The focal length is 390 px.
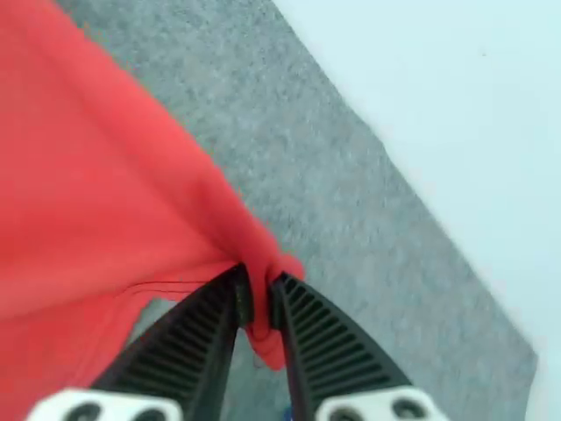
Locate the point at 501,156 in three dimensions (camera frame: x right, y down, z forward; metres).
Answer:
(0.202, -0.052, 0.378)

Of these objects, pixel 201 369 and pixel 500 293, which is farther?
pixel 500 293

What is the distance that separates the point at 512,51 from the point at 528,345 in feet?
1.281

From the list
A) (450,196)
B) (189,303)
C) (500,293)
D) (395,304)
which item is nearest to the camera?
(189,303)

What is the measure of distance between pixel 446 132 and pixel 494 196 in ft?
0.284

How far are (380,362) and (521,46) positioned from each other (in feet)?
1.063

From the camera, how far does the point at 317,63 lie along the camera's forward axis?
388mm

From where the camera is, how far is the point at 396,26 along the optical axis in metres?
0.351

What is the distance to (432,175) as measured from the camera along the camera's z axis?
0.427 meters

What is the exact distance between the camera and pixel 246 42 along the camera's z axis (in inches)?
13.35

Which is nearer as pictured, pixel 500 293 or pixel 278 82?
pixel 278 82

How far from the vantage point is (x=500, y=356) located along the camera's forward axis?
18.75 inches

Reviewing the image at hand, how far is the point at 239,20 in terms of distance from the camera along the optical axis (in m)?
0.339

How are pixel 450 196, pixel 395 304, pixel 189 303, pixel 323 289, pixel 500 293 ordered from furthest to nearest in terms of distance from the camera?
1. pixel 500 293
2. pixel 450 196
3. pixel 395 304
4. pixel 323 289
5. pixel 189 303

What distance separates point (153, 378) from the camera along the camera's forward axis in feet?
0.271

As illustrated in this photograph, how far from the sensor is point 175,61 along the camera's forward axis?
29.6cm

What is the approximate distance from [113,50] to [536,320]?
1.776 feet

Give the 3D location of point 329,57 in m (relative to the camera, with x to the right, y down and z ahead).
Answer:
(0.039, -0.151, 0.391)

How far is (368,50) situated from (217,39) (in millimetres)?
143

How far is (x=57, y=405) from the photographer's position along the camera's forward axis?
70mm

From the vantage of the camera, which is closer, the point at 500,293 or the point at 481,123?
the point at 481,123

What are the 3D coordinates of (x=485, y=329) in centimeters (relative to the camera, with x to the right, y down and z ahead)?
(23.1, 14.0, 46.9)

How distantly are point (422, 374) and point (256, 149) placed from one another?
0.272 m
